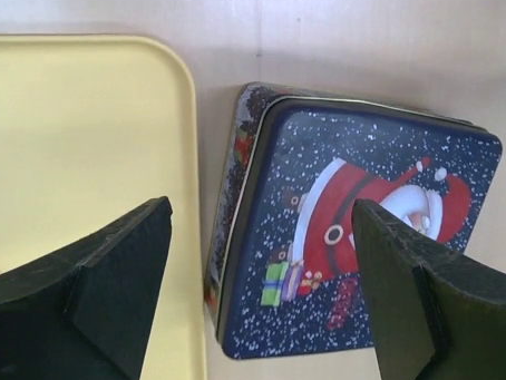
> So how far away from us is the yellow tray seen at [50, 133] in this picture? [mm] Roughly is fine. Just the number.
248
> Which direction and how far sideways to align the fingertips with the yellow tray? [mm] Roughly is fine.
left 124
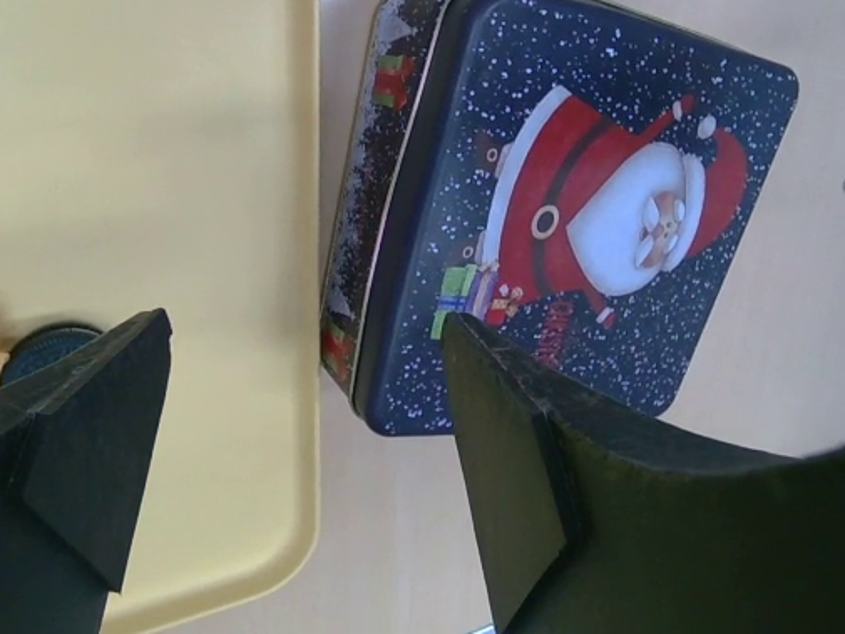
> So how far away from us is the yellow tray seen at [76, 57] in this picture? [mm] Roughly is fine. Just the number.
223
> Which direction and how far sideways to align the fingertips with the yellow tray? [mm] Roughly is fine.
left 81
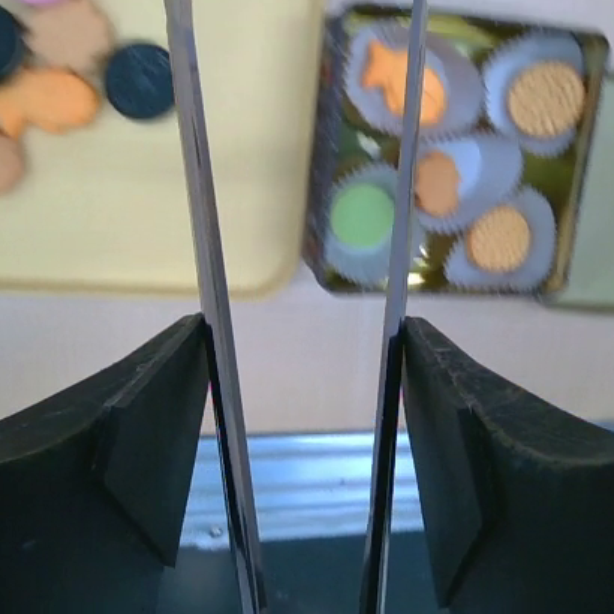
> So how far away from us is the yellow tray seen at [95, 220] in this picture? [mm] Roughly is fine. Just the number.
364
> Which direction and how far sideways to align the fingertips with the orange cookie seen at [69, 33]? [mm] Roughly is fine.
left 137
